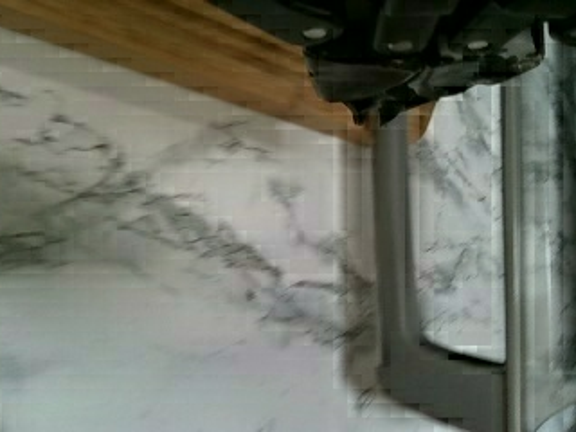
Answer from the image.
In three-dimensional space, how far apart are the spot at <107, 236> and the spot at <566, 366>? Roughly is fine. Answer: 0.30 m
Tell me how far into the scene the spot at <107, 236> sits, measured from the camera. Roughly is fine. Answer: 0.22 m
What's the 3D distance the spot at <299, 125> to the spot at <409, 204>? Roughly is fine. Answer: 0.06 m
Say which is nearer to the lens: the spot at <409, 204> or the spot at <449, 314>. Answer: the spot at <409, 204>
The spot at <297, 152> and the spot at <566, 366>: which of them is farther from the lens? Answer: the spot at <566, 366>
